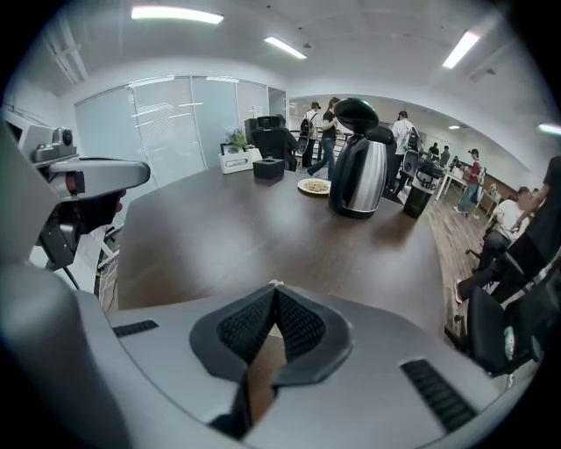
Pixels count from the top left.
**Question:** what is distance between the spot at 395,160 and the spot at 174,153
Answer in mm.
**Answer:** Looks like 3941 millimetres.

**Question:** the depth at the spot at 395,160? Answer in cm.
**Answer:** The camera is 159.0 centimetres from the spot at 395,160.

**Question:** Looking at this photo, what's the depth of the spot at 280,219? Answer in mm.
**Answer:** Roughly 350 millimetres from the viewpoint.

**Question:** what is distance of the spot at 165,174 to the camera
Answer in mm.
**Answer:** Around 2045 millimetres.

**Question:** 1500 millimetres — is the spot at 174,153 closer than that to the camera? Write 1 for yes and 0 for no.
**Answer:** 0

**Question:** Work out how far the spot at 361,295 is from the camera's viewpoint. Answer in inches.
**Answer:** Roughly 7.1 inches from the viewpoint.

